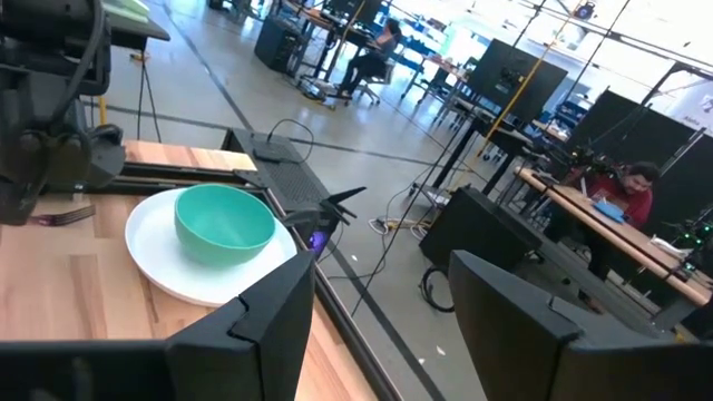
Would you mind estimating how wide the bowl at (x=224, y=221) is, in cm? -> 14.5 cm.
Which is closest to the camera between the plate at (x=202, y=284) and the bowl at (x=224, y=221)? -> The plate.
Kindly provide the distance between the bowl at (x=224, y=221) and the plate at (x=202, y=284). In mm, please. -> 132 mm.
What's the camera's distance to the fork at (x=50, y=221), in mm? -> 486 mm.
